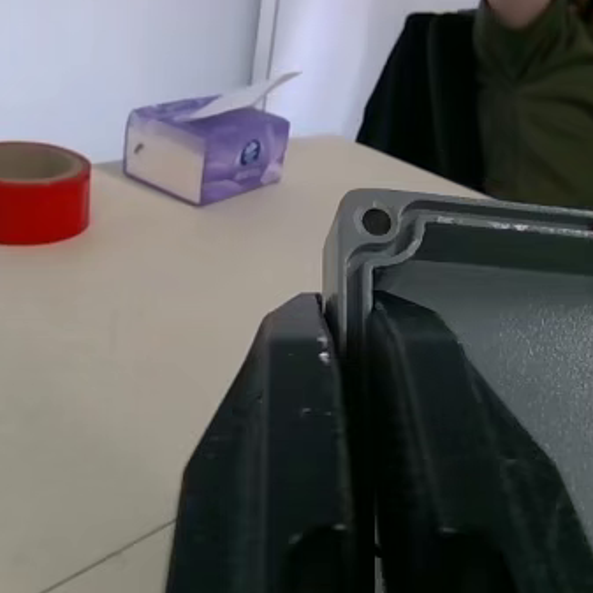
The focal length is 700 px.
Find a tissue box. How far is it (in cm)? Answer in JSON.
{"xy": [213, 157], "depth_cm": 59.0}
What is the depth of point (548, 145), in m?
0.955
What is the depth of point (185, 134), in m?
0.585
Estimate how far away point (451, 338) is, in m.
0.074
